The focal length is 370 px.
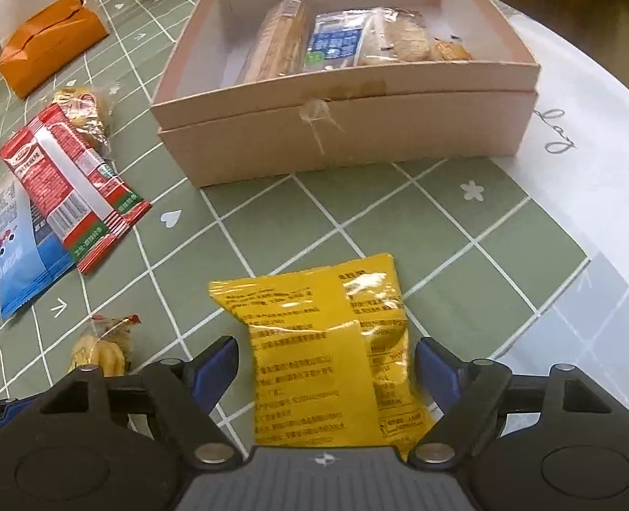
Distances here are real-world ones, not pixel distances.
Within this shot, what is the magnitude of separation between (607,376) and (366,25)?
267mm

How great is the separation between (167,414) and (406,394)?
9.1 centimetres

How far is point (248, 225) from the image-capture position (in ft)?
0.676

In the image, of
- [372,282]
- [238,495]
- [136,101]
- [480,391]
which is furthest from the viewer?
[136,101]

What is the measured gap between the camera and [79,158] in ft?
0.729

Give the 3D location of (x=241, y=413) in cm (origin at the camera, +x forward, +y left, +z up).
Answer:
(16.4, 3.5, -7.5)

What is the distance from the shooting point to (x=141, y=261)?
0.687 ft

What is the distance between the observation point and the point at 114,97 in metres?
0.300

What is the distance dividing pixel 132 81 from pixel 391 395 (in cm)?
34.9

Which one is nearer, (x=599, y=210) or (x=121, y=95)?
(x=599, y=210)

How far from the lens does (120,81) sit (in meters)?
0.312

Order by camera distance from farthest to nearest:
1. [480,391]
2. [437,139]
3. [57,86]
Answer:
[57,86] → [437,139] → [480,391]

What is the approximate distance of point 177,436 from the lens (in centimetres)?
5.9

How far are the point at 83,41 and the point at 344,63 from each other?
39.1 cm

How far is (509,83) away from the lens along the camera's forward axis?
15.1cm

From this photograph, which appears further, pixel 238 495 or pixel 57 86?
pixel 57 86

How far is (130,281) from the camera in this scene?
0.671 feet

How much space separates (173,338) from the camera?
185mm

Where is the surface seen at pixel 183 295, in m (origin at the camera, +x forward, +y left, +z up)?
(0.194, 0.071, -0.022)

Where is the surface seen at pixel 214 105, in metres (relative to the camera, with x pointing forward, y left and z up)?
(0.168, 0.049, 0.073)

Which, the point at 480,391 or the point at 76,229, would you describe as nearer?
the point at 480,391

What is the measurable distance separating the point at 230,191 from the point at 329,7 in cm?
20.4

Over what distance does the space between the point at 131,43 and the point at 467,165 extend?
390mm
